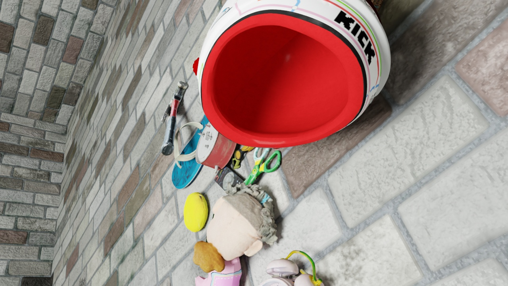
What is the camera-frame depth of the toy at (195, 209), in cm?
86.1
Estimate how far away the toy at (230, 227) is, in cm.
64.1
